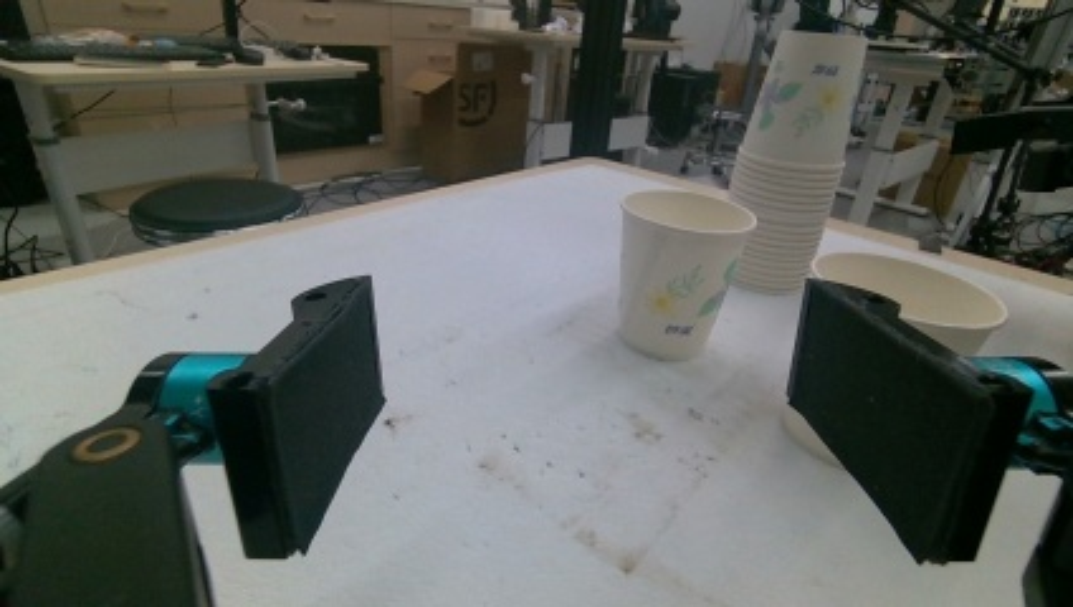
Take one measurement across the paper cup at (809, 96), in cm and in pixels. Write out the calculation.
Real size: about 5.6 cm
Edges: (761, 87), (851, 105)
Size in the image = sqrt((851 - 761)^2 + (105 - 87)^2) = 92 px
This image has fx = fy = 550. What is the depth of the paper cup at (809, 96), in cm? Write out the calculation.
Distance from the camera = focal length * real size / size in the image = 550 * 5.6 / 92 = 33.5 cm
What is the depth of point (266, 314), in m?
0.32
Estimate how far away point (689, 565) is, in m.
0.19
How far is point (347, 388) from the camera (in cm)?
8.8
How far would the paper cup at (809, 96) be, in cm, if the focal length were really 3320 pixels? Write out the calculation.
Distance from the camera = focal length * real size / size in the image = 3320 * 5.6 / 92 = 202.1 cm
